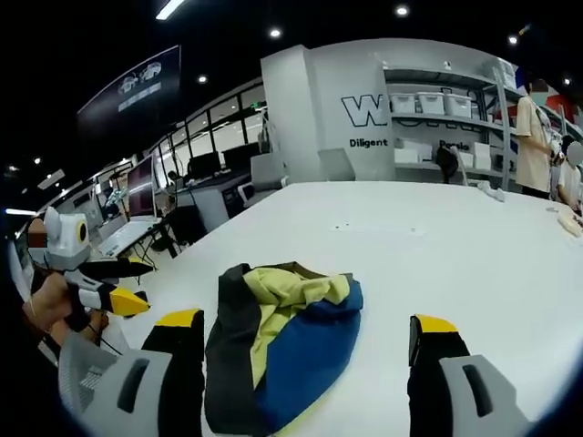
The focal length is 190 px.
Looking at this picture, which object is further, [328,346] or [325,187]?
[325,187]

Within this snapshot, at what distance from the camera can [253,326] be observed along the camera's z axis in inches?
10.45

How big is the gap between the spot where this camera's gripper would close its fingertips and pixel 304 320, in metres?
0.170

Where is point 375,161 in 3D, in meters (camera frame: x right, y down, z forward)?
(1.010, -0.922, 2.411)

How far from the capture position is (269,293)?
30.9 cm

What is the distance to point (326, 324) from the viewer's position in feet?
0.859

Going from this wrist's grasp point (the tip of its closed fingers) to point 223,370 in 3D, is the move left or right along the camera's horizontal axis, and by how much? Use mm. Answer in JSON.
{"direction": "left", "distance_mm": 110}

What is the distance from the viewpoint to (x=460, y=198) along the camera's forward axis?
633 millimetres

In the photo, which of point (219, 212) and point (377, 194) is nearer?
point (377, 194)

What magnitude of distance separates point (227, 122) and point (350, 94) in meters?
2.689

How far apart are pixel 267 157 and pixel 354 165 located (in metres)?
1.211

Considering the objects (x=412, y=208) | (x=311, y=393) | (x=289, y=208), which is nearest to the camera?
(x=311, y=393)

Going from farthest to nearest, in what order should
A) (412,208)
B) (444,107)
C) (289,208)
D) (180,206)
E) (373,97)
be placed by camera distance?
(180,206) > (373,97) > (444,107) > (289,208) > (412,208)

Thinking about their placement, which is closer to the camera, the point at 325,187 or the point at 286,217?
the point at 286,217

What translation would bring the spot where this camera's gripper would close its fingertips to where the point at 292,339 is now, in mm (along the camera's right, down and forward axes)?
(-25, 100, 110)

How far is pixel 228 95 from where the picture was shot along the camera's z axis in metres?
3.128

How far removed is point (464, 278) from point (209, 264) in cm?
63.1

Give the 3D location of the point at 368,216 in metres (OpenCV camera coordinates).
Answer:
(0.220, -0.040, 0.616)

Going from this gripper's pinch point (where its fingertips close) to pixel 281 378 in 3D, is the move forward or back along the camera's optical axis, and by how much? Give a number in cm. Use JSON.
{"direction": "forward", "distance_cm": 4.6}

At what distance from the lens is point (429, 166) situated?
1.611m

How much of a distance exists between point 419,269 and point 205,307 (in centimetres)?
45.1

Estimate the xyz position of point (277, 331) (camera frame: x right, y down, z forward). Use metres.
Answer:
(-0.039, 0.163, 0.269)

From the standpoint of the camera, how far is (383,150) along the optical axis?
2.307m

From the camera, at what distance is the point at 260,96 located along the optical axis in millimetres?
2981

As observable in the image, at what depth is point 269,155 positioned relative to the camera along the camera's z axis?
2.340 metres

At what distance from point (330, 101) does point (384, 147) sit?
3.268ft

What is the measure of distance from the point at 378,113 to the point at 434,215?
2.244m
